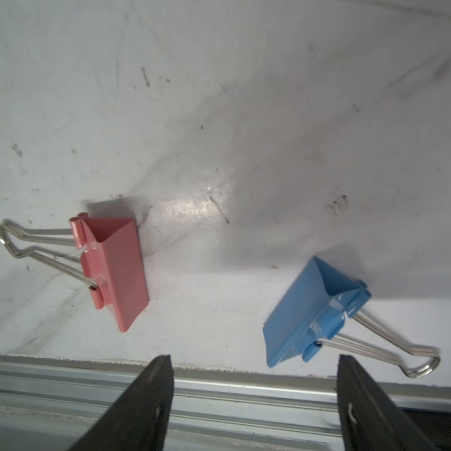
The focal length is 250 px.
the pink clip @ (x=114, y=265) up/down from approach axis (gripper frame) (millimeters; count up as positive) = +26
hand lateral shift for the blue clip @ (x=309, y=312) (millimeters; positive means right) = +21
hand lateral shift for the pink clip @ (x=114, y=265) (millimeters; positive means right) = -60
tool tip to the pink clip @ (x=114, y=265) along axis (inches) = 1
